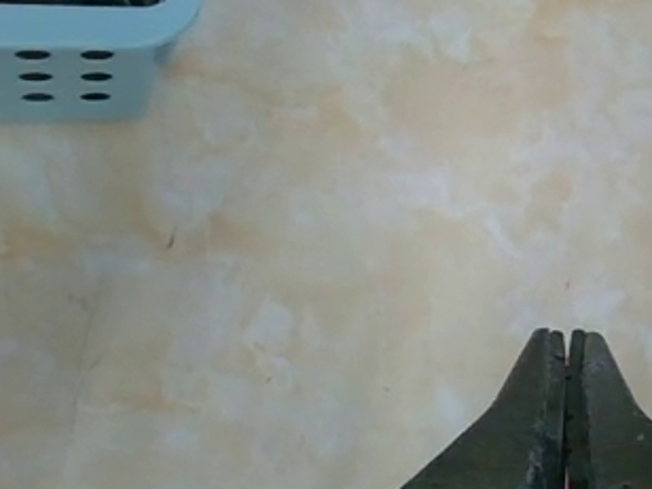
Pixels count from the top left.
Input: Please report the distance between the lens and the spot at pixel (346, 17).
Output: 34.1 centimeters
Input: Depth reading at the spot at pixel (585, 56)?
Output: 36.1 centimeters
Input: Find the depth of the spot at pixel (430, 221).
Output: 32.6 centimeters
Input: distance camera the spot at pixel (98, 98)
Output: 29.0 centimeters
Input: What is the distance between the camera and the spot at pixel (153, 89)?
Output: 31.8 centimeters
